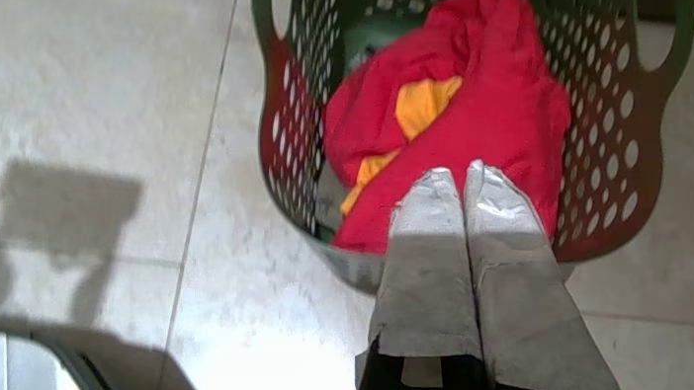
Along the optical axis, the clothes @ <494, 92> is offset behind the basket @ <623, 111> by 9 cm.
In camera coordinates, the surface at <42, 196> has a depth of 75 cm.
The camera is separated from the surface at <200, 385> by 68 cm.
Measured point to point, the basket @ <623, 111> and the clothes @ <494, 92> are 13 cm apart.
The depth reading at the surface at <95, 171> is 76 cm.
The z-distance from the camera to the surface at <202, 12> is 83 cm.
